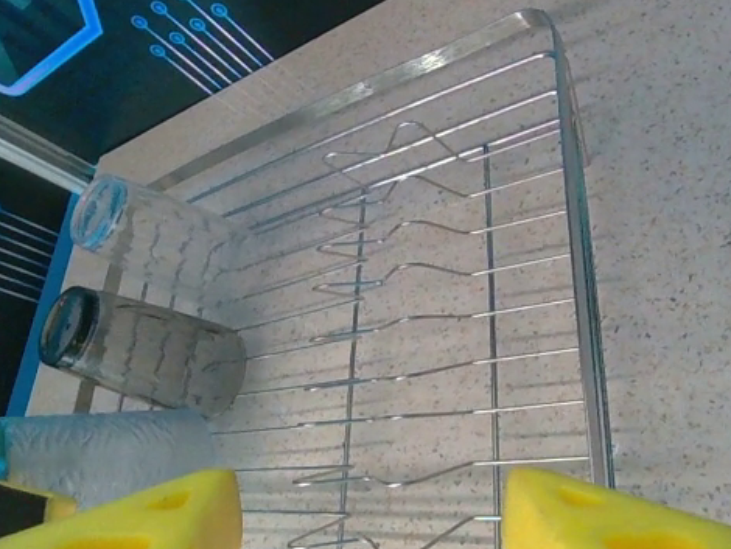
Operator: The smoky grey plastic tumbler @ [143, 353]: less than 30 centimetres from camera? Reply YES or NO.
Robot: NO.
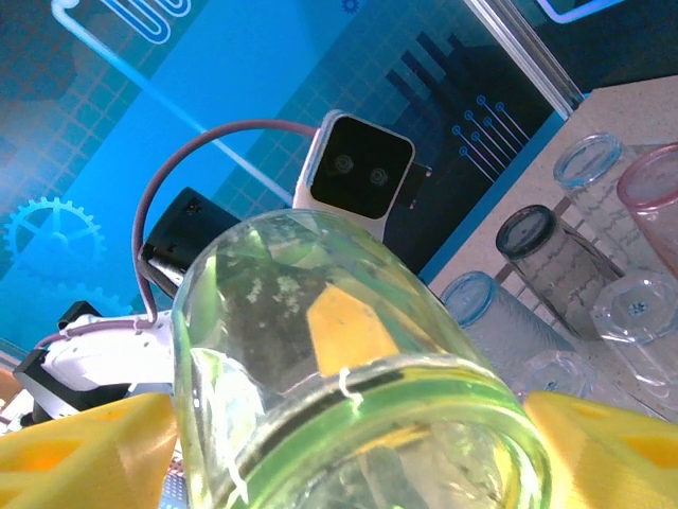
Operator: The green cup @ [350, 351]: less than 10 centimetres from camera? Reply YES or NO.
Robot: YES.
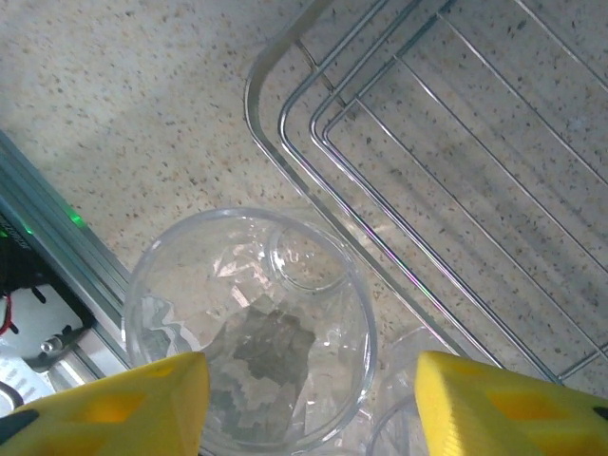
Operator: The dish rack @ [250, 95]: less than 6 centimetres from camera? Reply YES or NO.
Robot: NO.
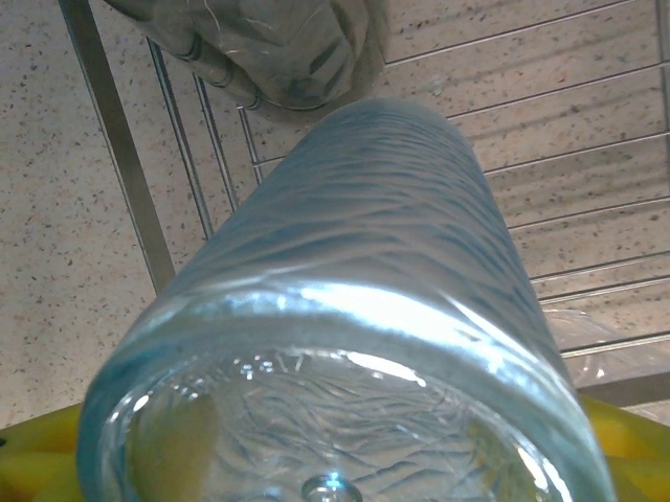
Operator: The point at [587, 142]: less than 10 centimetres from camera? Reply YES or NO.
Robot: NO.
